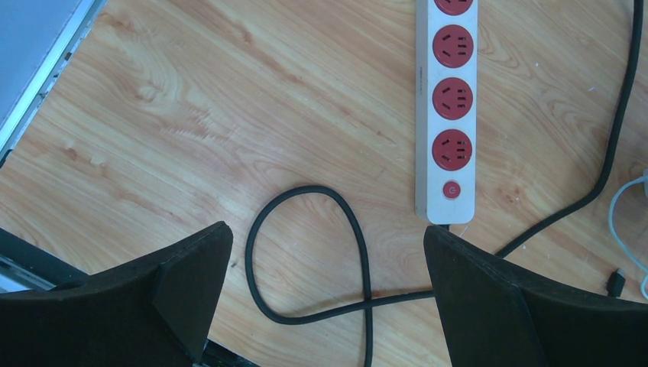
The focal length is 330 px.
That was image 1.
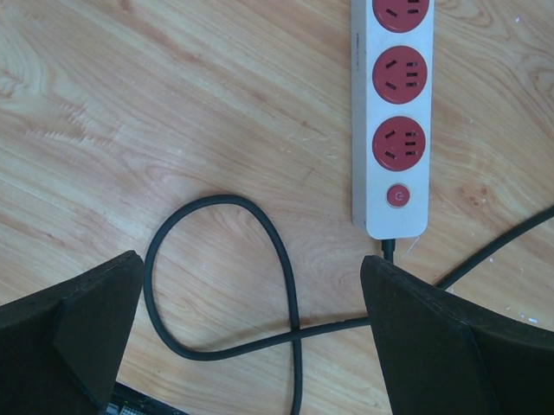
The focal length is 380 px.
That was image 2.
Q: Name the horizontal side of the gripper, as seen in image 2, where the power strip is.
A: right
